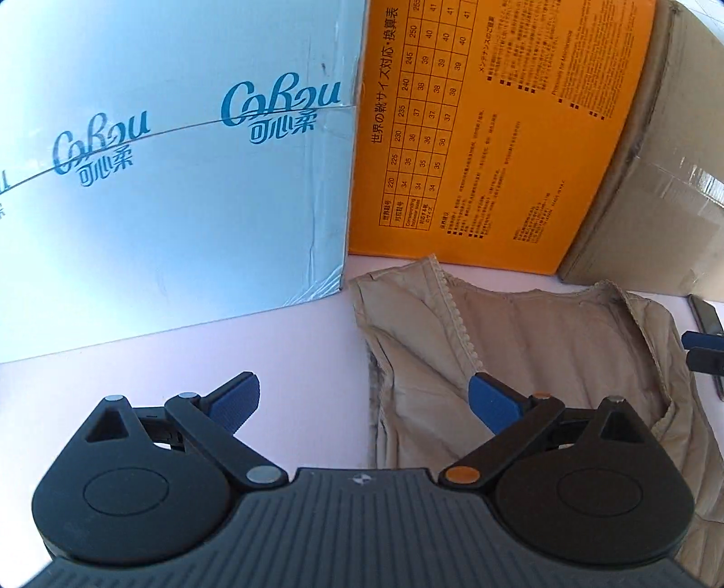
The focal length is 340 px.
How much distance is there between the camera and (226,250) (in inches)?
6.80

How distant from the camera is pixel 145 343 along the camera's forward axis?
0.573ft

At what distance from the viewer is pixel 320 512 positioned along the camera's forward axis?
0.049 meters

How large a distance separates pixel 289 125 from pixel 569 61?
7.14 inches

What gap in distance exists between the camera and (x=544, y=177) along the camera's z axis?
0.214 metres

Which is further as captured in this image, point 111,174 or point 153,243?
point 153,243

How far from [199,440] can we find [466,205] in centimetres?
22.8

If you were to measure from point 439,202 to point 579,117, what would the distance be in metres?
0.125

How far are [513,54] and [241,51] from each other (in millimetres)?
156

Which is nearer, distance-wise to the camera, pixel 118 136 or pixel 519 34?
pixel 118 136

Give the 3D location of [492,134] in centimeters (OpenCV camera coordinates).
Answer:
(8.5, -10.7, 19.5)

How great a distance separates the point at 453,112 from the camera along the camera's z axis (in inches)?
7.36

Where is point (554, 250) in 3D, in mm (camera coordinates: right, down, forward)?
(168, -40, 262)

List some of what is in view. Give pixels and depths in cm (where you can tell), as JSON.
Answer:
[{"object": "lace-trimmed neckline", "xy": [457, 312]}, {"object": "orange shoe box", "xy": [475, 149], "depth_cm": 20.5}, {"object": "table", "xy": [294, 348], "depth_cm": 18.6}, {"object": "light blue carton", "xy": [172, 172], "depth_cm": 12.7}]

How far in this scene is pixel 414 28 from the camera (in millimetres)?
147

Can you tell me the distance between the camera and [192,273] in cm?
17.5

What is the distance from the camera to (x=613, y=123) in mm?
171

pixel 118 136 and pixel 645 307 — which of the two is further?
pixel 645 307
